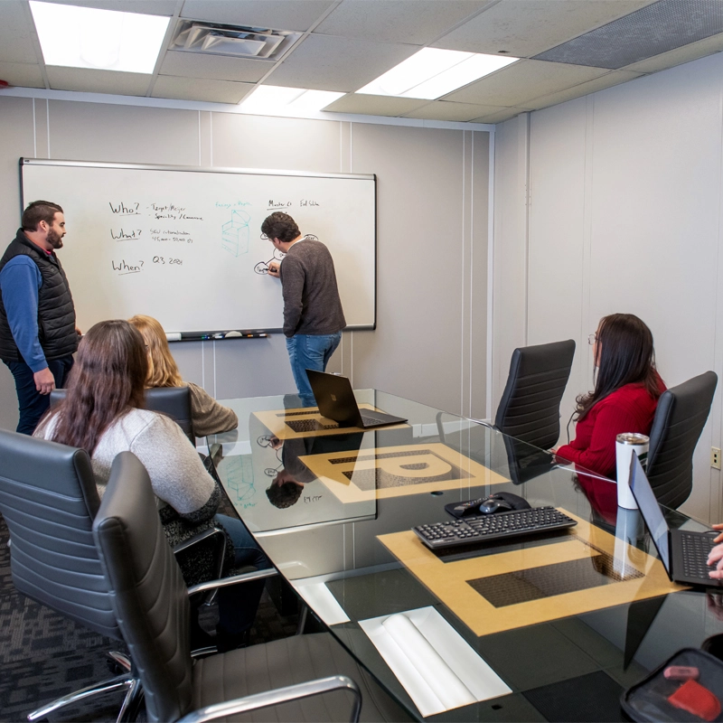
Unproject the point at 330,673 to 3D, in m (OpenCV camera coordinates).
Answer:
(-0.07, 0.67, 1.47)

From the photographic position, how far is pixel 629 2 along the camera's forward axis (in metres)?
2.83

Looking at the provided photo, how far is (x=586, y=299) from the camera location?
450 centimetres

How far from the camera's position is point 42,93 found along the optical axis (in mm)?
4090

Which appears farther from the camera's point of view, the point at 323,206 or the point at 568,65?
the point at 323,206

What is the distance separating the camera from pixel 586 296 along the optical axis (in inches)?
177

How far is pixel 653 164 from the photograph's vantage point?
391 centimetres

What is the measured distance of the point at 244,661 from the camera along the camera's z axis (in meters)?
1.52

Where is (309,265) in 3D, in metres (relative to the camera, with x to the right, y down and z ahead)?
(-0.33, -0.61, 4.36)

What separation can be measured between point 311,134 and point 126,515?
4.11 m

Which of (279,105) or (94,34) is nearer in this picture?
(94,34)

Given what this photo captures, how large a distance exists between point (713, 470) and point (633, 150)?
6.19 feet

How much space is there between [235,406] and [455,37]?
6.77 ft

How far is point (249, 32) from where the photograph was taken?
3.21 metres

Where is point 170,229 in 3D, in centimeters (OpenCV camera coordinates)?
(-124, -86, 445)

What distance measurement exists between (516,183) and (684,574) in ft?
13.5

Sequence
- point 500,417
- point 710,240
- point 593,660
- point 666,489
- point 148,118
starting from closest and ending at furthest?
point 593,660
point 666,489
point 500,417
point 710,240
point 148,118

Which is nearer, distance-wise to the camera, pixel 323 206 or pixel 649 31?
pixel 649 31

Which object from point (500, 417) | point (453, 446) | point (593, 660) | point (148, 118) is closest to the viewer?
point (593, 660)

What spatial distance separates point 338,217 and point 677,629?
403 cm

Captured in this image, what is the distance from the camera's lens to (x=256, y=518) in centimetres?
179

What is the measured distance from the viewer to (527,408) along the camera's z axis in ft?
9.84

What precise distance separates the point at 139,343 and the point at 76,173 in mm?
2745
